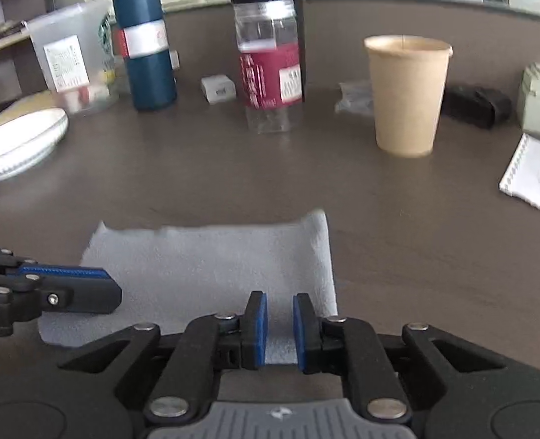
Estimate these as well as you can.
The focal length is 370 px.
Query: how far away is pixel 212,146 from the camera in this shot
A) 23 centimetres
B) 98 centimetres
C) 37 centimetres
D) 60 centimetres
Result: C)
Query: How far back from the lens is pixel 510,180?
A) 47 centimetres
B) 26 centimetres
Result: B)
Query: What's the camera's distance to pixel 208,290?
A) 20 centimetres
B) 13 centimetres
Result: A)
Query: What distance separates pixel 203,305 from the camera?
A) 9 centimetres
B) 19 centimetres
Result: B)
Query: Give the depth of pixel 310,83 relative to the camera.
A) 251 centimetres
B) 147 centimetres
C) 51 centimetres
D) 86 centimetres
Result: C)
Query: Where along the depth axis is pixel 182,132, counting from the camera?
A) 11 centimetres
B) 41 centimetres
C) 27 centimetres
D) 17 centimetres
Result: B)
